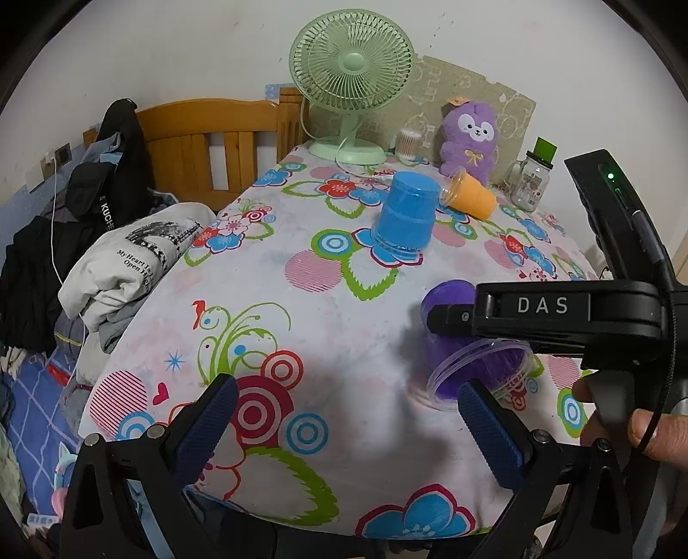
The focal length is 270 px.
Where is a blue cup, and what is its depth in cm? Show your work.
Position in the image: (404, 215)
Edge pixels: (383, 204), (435, 218)
Size in pixels = sqrt((435 - 383)^2 + (218 - 204)^2) = 54 px
True size: about 5.8 cm
Depth = focal length * true size / size in pixels = 270 * 5.8 / 54 = 29.0 cm
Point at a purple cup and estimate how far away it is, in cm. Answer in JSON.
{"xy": [477, 370], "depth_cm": 15.8}
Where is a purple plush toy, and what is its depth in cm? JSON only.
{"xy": [469, 142], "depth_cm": 46.7}
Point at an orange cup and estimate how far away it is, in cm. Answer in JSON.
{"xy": [471, 196], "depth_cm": 36.1}
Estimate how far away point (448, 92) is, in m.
0.461
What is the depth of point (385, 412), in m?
0.171
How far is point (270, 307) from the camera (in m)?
0.218
